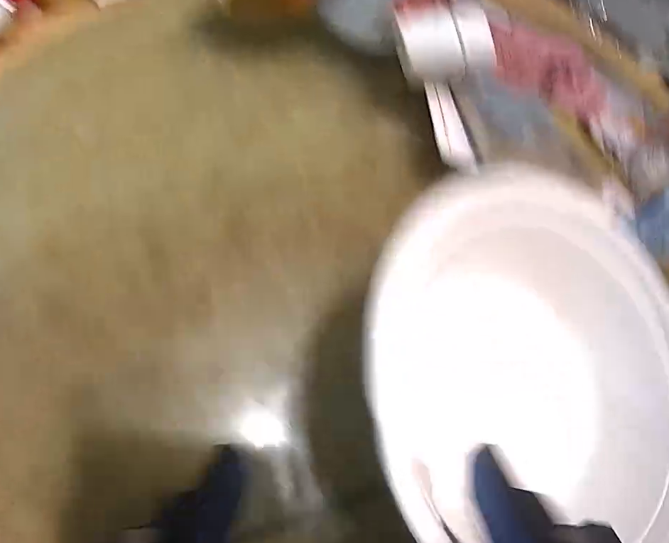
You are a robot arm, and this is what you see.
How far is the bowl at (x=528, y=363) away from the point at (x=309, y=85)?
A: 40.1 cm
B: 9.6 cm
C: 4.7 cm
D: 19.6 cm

D

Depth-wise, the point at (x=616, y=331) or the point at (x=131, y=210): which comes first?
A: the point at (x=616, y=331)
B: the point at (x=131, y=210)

A

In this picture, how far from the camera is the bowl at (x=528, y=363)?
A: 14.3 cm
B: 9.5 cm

A

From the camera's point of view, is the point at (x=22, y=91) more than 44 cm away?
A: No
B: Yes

A

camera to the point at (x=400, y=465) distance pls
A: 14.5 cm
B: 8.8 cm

B

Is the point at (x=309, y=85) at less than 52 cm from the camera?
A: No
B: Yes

B

